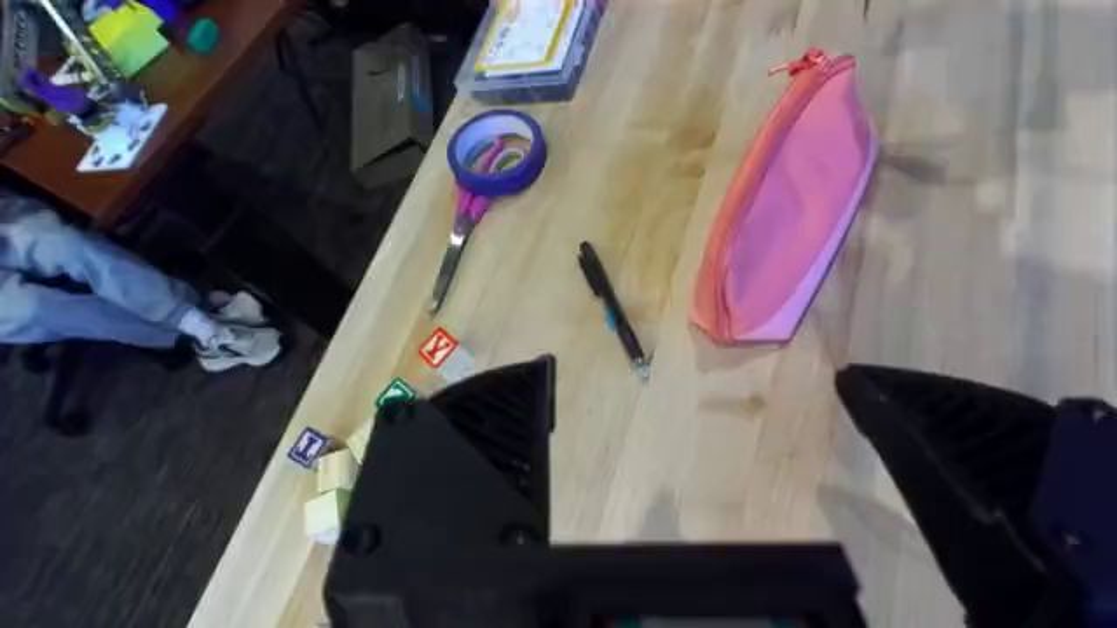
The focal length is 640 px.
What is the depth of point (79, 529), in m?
1.855
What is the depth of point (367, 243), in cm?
193.1
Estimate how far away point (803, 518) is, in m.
0.403
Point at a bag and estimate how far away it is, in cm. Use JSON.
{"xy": [786, 201], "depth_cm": 43.0}
